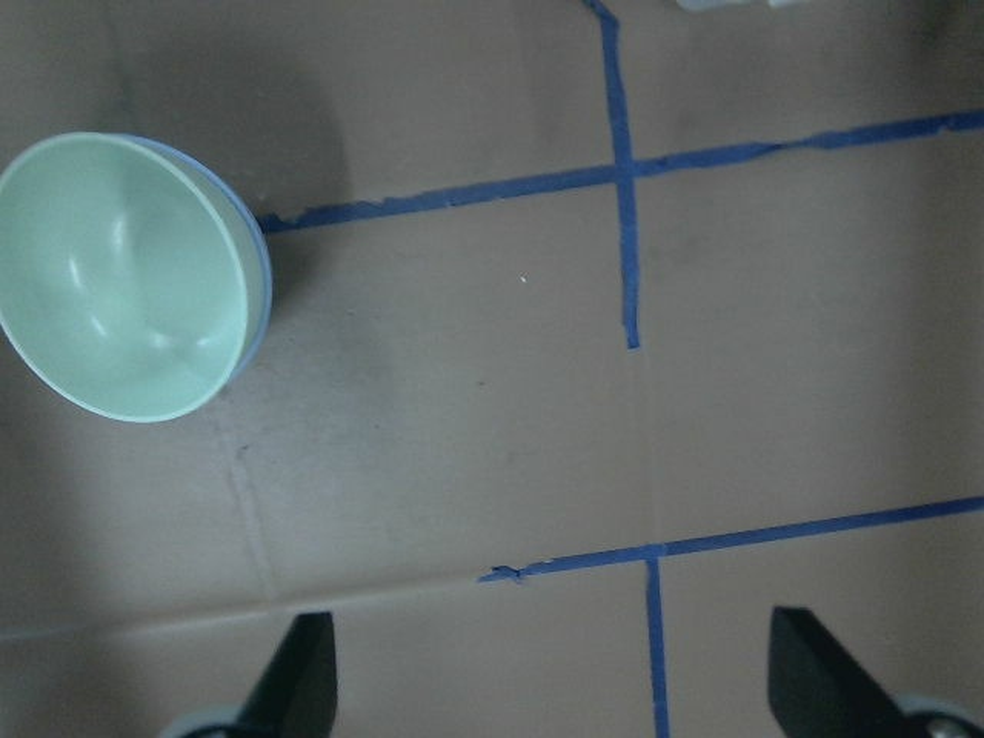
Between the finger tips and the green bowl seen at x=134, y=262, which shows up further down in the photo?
In the photo, the finger tips appear further down.
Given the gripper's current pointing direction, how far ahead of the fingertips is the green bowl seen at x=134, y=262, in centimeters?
The green bowl seen at x=134, y=262: 23.5 cm.
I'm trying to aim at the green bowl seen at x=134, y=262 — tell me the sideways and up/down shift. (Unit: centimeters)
Shift it 20.8 cm left and 9.5 cm up.
